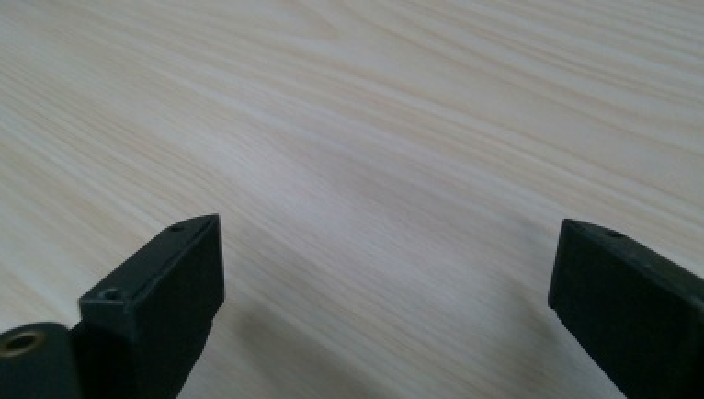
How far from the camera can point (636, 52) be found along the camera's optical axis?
0.155 meters

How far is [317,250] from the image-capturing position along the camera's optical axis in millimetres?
116

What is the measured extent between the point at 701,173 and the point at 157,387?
0.526ft

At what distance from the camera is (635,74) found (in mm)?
149

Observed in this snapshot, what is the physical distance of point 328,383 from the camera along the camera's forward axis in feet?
0.322

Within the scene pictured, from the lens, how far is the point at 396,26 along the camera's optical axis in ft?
0.538

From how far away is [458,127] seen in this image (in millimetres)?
138

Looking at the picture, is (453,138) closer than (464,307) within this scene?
No

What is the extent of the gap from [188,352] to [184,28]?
14.0 centimetres

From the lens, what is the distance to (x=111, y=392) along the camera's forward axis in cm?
6.0

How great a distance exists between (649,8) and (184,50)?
19.2cm

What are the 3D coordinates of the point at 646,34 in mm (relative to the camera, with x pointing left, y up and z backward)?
(-117, 66, -160)

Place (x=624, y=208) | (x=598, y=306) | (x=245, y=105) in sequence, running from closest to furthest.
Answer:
(x=598, y=306), (x=624, y=208), (x=245, y=105)

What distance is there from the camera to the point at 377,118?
14.0cm

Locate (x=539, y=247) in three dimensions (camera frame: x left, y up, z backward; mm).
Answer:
(-54, -14, -116)

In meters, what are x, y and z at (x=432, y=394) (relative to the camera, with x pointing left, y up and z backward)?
(-0.020, -0.048, -0.097)

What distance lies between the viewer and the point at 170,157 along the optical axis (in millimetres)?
133

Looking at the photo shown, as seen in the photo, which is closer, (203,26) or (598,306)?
(598,306)

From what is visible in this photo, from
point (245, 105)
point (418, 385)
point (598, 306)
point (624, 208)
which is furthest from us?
point (245, 105)

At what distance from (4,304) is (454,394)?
124mm

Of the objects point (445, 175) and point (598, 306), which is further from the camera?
point (445, 175)

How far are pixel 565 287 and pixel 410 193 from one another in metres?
0.053

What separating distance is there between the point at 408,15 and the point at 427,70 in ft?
0.107
